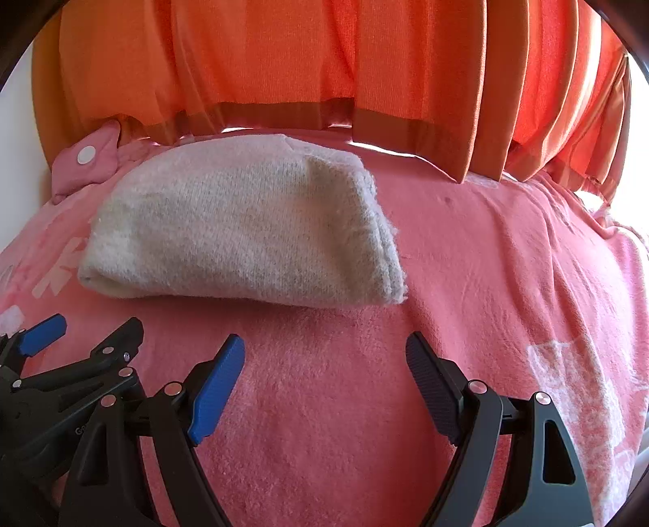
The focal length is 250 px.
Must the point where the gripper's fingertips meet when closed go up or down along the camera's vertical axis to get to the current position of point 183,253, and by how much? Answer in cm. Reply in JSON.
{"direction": "up", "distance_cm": 5.0}

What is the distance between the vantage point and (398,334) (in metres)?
0.21

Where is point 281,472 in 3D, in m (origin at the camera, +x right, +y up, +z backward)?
(-0.032, -0.144, -0.136)

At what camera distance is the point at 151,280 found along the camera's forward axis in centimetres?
16.7

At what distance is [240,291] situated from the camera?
0.17 meters

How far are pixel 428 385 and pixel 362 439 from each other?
9.8 centimetres

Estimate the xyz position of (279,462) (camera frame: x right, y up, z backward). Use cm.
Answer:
(-3.4, -13.8, -14.1)

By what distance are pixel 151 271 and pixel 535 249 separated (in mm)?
495

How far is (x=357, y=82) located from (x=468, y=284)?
39.2 centimetres

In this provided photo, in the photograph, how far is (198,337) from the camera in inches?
8.03

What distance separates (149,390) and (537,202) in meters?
0.71

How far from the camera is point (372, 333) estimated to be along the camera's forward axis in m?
0.21

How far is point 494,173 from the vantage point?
390mm

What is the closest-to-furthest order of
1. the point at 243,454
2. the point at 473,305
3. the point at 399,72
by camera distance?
the point at 243,454 → the point at 473,305 → the point at 399,72

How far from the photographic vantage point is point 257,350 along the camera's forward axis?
0.20m

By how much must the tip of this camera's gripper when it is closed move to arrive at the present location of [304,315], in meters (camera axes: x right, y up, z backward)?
(-0.021, -0.002, -0.094)

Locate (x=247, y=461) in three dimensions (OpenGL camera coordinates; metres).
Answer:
(-0.058, -0.139, -0.139)

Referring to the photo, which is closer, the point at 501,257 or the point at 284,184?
the point at 284,184

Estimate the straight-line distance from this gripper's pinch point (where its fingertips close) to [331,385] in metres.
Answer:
0.07

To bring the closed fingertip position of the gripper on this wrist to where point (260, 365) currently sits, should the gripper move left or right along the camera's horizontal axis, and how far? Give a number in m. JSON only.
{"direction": "left", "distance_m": 0.056}

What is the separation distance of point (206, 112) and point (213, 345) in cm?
51.4

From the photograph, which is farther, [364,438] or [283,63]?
[283,63]

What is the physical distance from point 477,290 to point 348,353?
0.16m

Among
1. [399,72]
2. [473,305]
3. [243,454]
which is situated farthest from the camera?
[399,72]

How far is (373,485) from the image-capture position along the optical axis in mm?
130

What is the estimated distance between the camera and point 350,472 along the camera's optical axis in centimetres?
13.8

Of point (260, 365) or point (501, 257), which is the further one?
point (501, 257)
